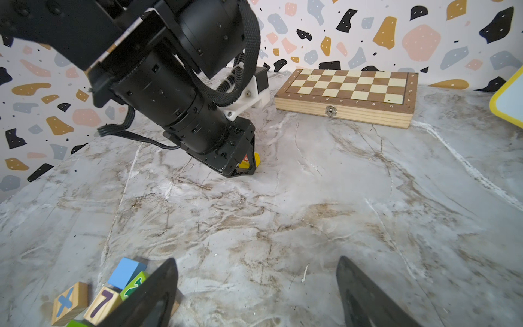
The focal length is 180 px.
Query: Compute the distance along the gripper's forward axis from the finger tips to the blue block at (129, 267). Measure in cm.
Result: 8.7 centimeters.
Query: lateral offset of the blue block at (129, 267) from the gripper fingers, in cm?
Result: 16.2 centimeters to the left.
